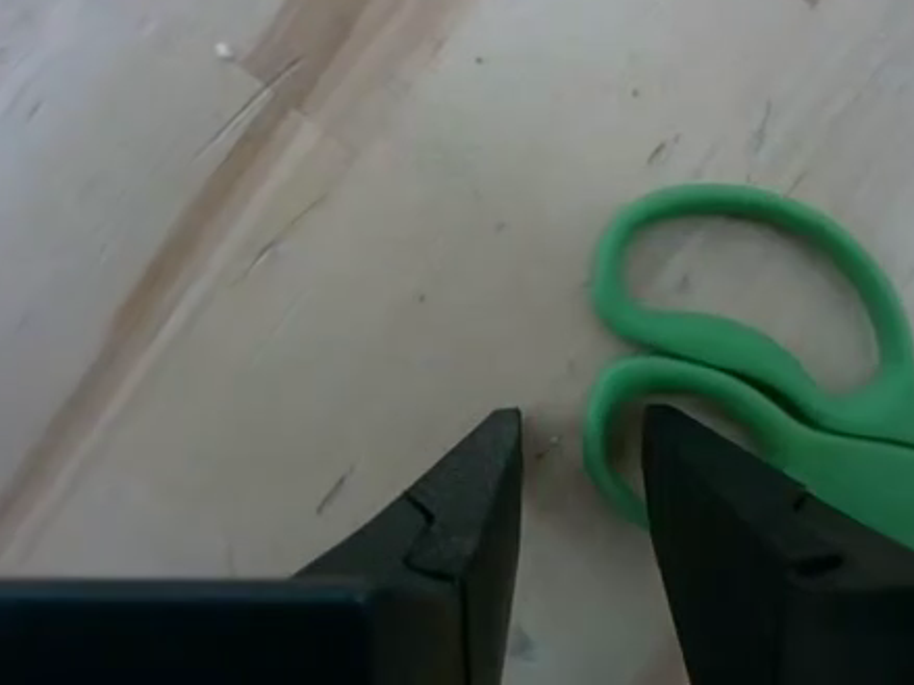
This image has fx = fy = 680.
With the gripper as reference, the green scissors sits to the right.
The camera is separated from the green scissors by 104 millimeters.
